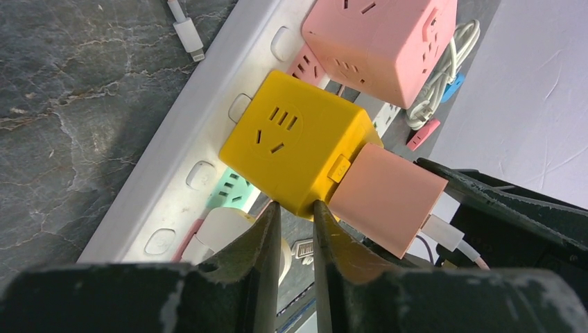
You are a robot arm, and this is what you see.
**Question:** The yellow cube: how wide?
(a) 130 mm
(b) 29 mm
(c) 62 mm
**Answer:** (c) 62 mm

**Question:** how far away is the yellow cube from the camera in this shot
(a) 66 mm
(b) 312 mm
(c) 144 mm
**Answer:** (c) 144 mm

